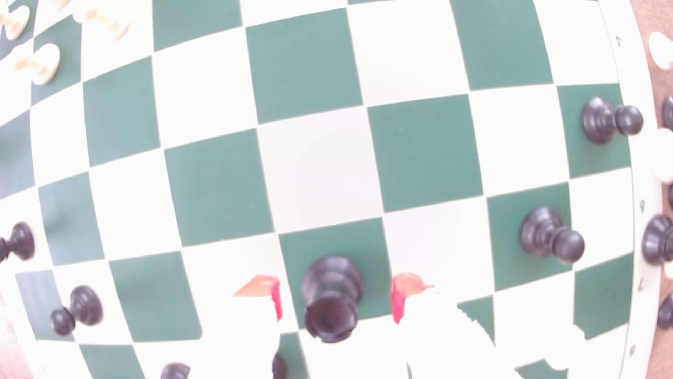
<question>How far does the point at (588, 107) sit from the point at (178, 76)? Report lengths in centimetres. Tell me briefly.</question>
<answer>Just about 15.7cm.</answer>
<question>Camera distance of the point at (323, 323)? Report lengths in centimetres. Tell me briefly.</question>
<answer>Somewhere near 11.7cm.</answer>
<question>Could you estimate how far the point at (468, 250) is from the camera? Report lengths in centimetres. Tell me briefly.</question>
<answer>Around 15.2cm.</answer>
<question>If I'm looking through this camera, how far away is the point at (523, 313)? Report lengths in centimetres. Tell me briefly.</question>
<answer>Roughly 15.7cm from the viewpoint.</answer>
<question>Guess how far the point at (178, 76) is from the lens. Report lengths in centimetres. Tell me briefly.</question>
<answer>Looks like 14.1cm.</answer>
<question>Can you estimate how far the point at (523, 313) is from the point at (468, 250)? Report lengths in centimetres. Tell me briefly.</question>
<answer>Somewhere around 3.9cm.</answer>
